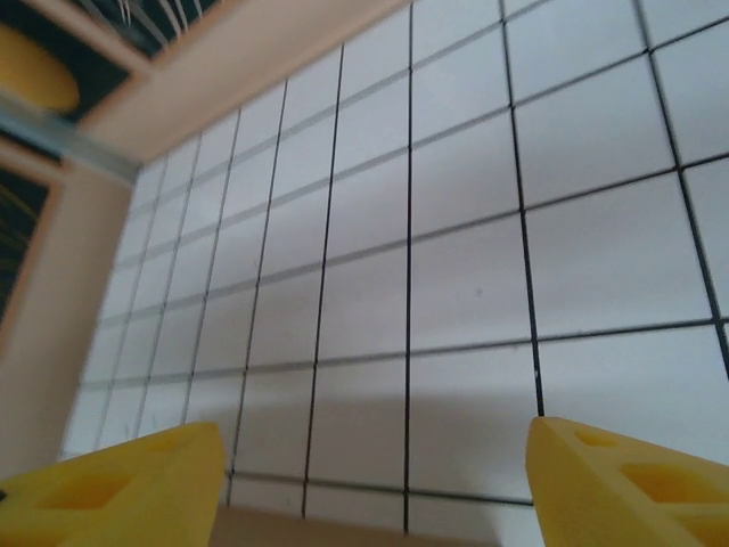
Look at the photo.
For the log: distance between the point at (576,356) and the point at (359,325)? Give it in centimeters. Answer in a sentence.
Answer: That's roughly 18.0 cm.
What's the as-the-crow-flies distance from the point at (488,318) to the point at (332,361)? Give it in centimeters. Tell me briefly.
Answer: Around 14.9 cm.
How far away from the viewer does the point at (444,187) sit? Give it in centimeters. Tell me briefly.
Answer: Depth: 38.9 cm.
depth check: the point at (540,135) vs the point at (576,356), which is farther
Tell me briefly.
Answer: Looks like the point at (540,135).
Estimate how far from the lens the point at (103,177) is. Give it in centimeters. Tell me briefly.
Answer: 85.4 cm or so.
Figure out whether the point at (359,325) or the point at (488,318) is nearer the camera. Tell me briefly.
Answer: The point at (488,318), I think.
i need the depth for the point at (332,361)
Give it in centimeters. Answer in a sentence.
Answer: I'd estimate 40.3 cm.
